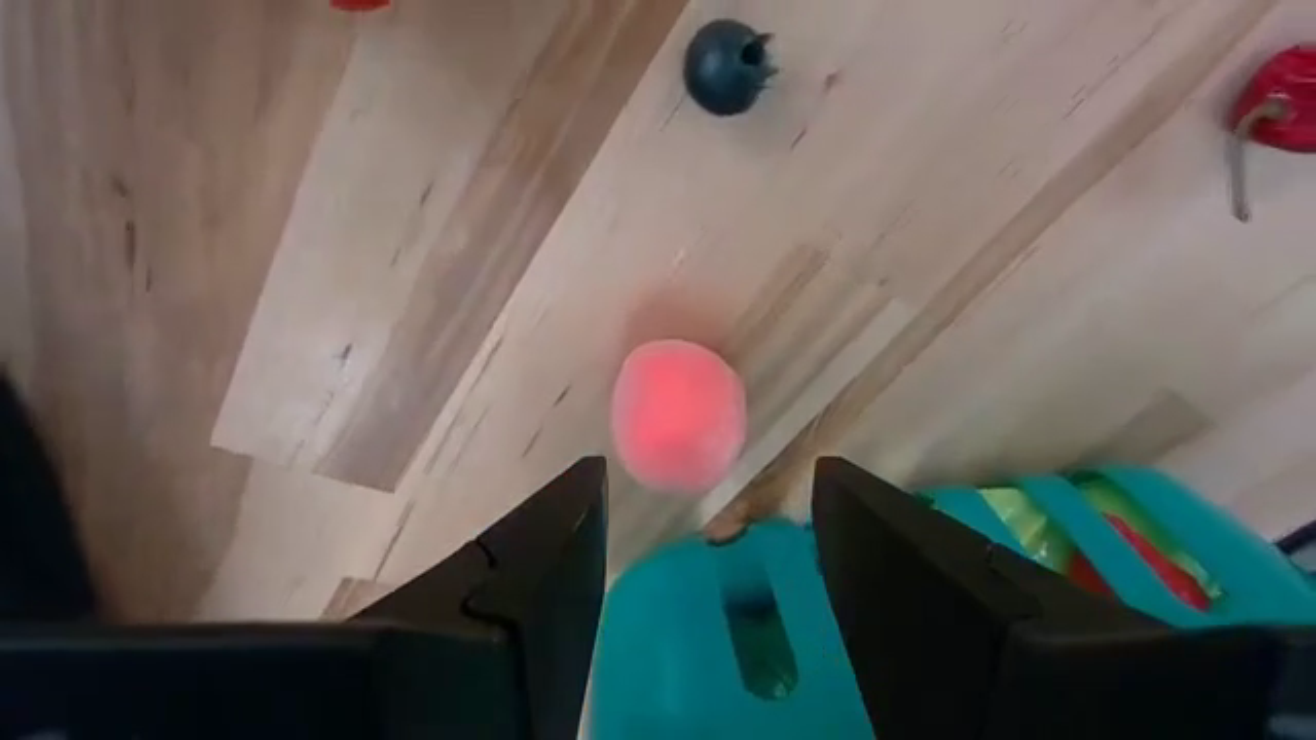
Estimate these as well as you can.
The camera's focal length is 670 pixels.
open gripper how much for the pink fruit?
About 3.0cm across.
